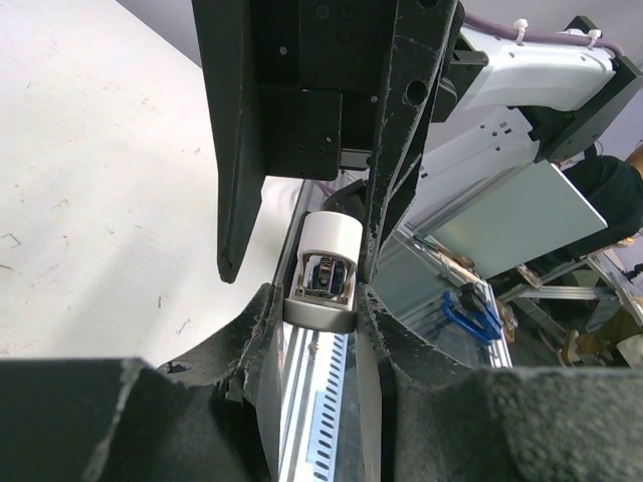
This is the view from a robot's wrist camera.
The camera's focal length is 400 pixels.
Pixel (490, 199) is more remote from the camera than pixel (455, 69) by 53.6 cm.
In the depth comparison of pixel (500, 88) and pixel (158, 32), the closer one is pixel (500, 88).
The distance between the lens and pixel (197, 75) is 65.6 cm.
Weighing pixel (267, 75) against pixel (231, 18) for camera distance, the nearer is pixel (231, 18).
